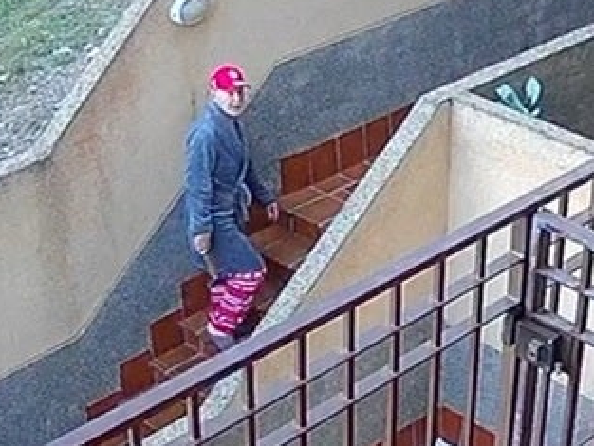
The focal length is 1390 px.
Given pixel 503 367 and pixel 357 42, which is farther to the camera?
pixel 357 42

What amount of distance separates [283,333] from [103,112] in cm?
393

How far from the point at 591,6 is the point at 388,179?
3.27 m

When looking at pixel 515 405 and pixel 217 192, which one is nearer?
pixel 515 405

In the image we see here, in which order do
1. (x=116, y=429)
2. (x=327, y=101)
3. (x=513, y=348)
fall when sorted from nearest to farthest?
1. (x=116, y=429)
2. (x=513, y=348)
3. (x=327, y=101)

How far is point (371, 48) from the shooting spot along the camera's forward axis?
759 cm

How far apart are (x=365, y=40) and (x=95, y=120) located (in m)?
1.83

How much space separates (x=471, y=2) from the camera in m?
8.02

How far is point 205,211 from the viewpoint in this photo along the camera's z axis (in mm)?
6244

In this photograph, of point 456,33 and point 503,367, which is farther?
point 456,33

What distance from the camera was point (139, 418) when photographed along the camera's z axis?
7.81 feet

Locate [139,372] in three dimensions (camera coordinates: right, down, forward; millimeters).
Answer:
(-786, 751, 7003)

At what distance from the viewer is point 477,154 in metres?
6.15

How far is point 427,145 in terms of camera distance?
6203 mm

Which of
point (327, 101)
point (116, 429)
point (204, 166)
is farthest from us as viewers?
point (327, 101)

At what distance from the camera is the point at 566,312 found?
18.6 feet

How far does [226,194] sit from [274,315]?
637 millimetres

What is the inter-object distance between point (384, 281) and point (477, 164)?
352 centimetres

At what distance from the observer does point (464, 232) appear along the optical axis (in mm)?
2944

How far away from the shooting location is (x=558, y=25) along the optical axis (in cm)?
857

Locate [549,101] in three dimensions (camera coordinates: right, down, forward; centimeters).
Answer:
(122, -59, 667)

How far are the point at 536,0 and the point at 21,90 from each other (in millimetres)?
3168

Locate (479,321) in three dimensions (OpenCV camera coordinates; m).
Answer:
(0.40, 0.22, 3.06)
